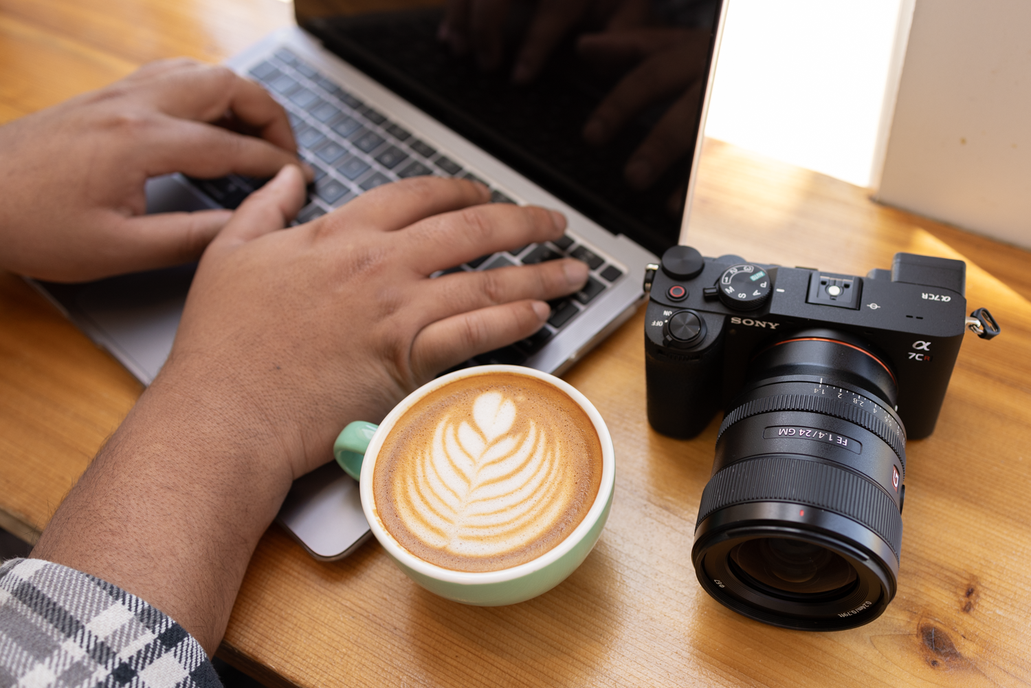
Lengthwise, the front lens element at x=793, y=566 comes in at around 4.6 cm.
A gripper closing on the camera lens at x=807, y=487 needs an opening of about 6.6 cm.
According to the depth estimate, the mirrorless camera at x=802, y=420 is 35.4 cm from the camera.
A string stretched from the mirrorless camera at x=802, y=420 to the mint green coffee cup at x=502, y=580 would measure 11.9 cm.
